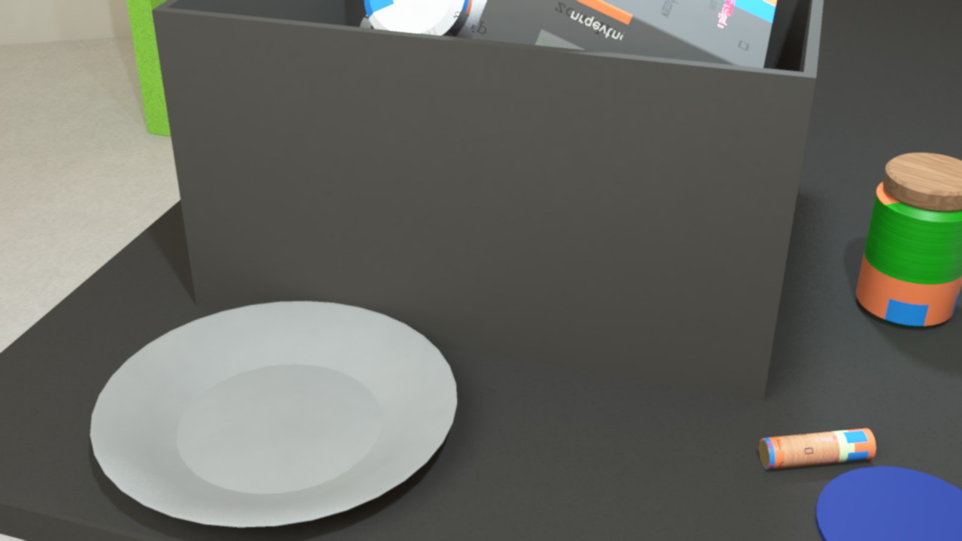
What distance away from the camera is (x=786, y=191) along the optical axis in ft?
2.161

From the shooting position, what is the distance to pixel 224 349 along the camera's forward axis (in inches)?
30.06

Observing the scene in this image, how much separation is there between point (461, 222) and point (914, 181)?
0.302m

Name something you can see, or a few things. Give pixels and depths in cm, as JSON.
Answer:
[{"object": "battery", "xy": [817, 448], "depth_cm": 67.3}, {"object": "plate", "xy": [273, 414], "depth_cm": 71.8}]

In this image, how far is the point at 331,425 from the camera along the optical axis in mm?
708

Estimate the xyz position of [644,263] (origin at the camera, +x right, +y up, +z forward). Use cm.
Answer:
(10.1, 0.4, 70.8)

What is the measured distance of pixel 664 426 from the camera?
28.13 inches

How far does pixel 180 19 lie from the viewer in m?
0.712

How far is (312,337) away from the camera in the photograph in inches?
30.51

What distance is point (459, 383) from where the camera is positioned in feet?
2.466

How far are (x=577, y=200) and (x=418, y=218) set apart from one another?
0.347 ft

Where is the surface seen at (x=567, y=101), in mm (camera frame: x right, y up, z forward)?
(50, 98, 668)

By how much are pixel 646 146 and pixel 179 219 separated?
17.18 inches

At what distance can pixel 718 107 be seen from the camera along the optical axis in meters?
0.644

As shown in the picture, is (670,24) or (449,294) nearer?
(670,24)

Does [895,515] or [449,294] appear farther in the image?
[449,294]

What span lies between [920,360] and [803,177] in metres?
0.271

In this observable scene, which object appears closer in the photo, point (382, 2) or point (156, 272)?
point (382, 2)
